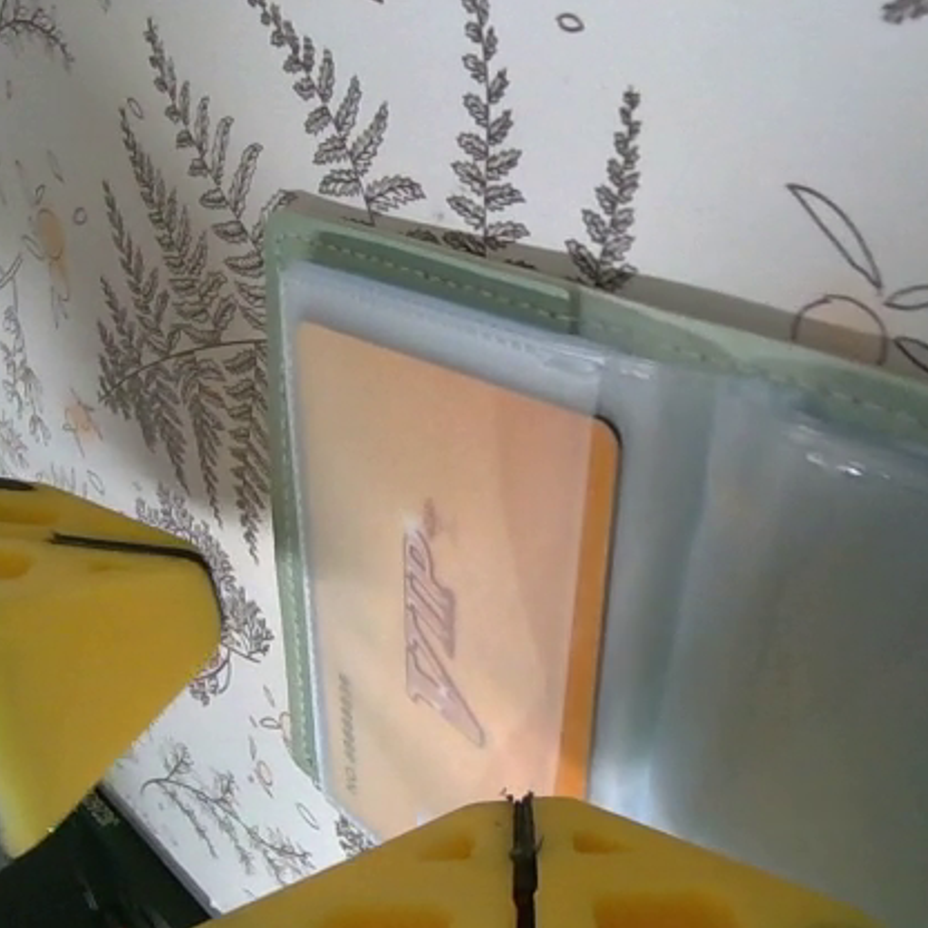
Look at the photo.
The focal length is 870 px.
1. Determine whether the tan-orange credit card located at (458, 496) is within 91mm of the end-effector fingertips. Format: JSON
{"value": true}
